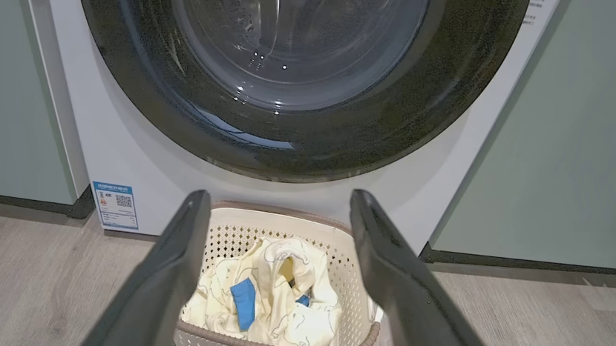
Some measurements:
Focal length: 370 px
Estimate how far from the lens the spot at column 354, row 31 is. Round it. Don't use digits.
Forty-five centimetres.

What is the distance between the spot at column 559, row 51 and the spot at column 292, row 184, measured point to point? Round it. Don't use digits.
Forty centimetres.

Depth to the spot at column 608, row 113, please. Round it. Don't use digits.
Fifty-one centimetres.

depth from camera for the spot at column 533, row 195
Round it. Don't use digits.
Sixty-one centimetres.

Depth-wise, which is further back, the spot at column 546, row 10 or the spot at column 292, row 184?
The spot at column 292, row 184.

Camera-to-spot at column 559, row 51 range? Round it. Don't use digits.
Forty-five centimetres.

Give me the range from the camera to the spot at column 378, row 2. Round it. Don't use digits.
Forty-three centimetres.

